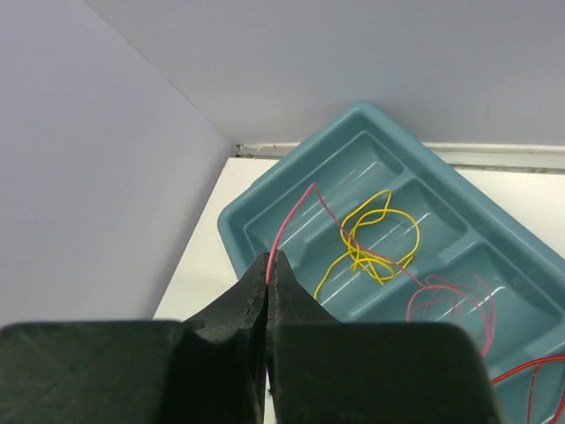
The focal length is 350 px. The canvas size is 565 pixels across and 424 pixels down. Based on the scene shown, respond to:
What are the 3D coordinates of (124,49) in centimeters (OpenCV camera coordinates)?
(-26.4, -27.4, 57.3)

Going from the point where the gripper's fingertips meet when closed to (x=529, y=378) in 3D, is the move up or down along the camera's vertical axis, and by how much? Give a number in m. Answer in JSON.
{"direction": "down", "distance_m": 0.137}

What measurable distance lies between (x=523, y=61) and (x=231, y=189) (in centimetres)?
51.2

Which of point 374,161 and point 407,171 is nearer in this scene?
point 407,171

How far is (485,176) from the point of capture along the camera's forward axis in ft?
1.549

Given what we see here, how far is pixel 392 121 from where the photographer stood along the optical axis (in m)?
0.475

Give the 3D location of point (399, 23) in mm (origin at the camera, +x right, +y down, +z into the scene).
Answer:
(123, -204, 368)

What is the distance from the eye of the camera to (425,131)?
0.517m

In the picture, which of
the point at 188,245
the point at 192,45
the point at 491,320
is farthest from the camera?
the point at 188,245

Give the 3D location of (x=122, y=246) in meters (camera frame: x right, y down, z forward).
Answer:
(-0.288, 0.057, 0.618)

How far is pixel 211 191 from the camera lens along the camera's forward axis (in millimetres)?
757

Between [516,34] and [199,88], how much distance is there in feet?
1.608

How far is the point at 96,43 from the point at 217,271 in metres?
0.415

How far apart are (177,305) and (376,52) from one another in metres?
0.520

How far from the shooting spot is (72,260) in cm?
55.3

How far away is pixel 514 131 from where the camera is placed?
448 millimetres

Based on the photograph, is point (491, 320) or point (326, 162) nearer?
point (491, 320)

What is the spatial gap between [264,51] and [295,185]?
20.2 cm

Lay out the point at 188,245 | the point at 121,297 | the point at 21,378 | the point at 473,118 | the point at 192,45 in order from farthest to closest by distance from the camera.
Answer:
the point at 188,245 > the point at 121,297 > the point at 192,45 > the point at 473,118 > the point at 21,378

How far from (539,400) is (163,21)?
647mm

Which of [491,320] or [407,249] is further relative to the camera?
[407,249]

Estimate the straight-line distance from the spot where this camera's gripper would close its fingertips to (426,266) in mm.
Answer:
297

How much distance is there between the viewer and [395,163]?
49.8 centimetres

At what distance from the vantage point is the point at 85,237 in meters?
0.564

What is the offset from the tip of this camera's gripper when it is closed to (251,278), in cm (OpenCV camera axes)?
(-0.5, 0.1, -4.1)

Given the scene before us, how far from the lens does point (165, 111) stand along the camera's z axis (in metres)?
0.646

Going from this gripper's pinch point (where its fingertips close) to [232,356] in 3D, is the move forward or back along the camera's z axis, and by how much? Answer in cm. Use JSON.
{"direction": "back", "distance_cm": 10.5}
